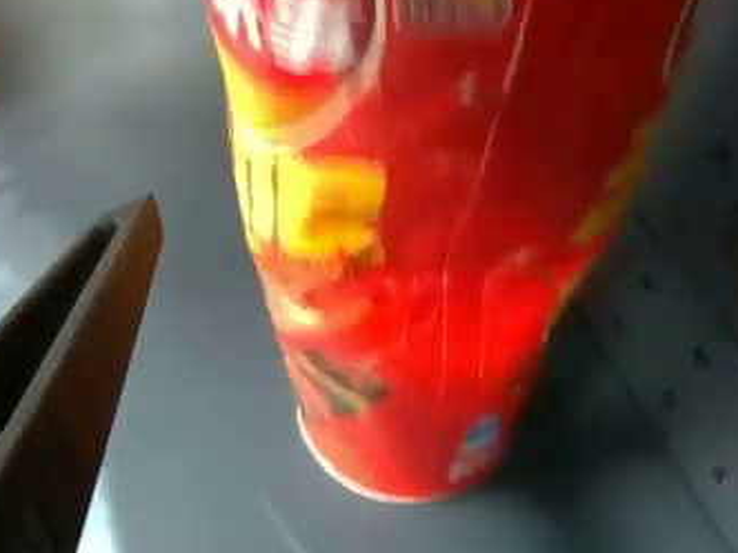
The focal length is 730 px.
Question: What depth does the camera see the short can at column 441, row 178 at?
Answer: 10.0 cm

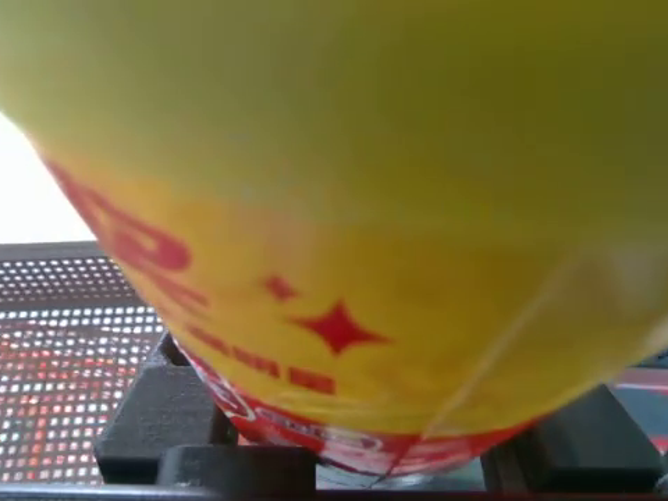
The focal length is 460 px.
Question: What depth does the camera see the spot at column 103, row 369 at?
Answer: 43.6 cm

